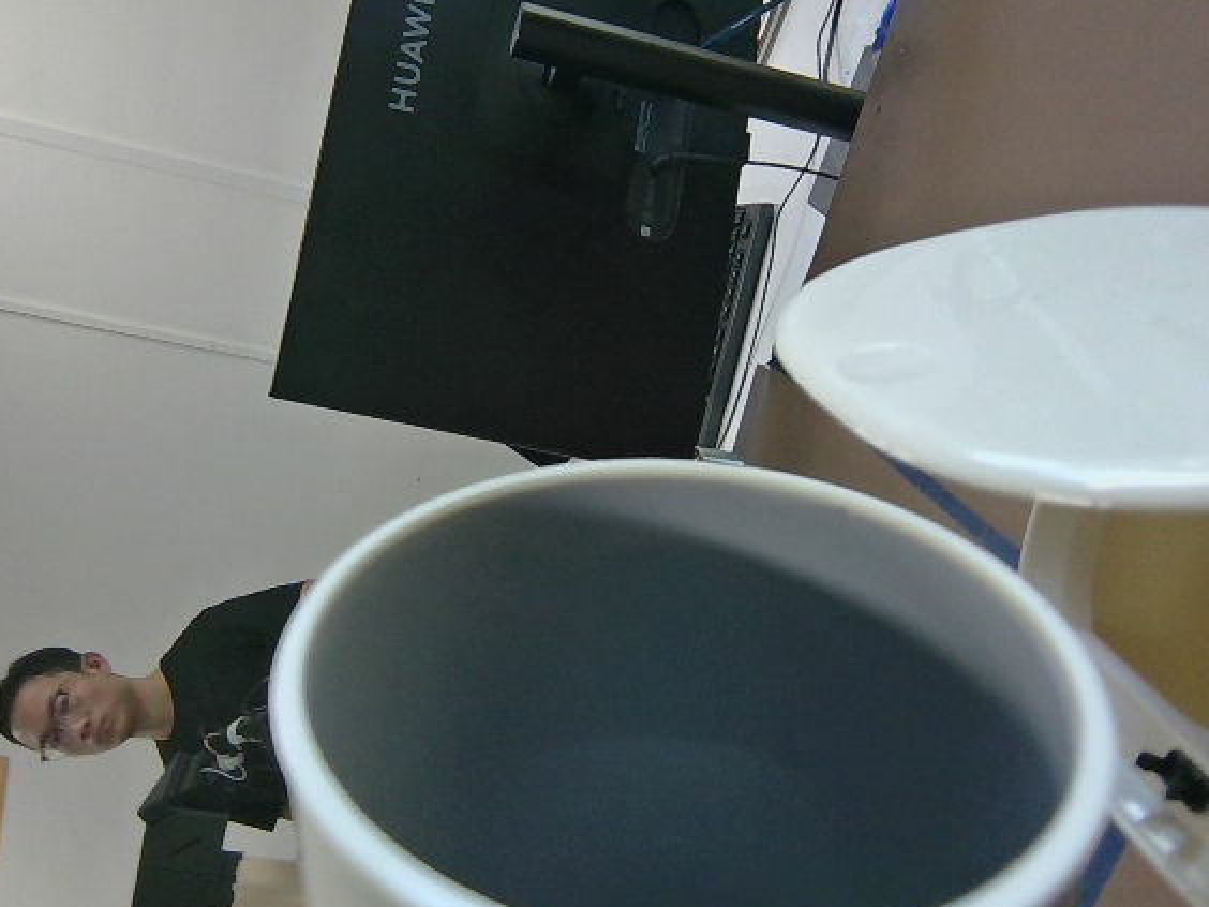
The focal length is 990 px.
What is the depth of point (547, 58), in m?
0.674
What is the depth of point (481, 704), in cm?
13.7
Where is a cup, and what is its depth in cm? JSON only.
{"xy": [603, 691], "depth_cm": 14.6}
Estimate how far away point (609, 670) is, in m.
0.145
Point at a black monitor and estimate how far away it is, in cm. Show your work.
Pixel: (494, 290)
Edge pixels: (329, 114), (737, 187)
Size in pixels = sqrt((737 - 329)^2 + (187 - 114)^2) = 414 px
Actual size: about 31.4 cm
Distance from the camera = focal length * actual size / size in pixels = 990 * 31.4 / 414 = 75.1 cm
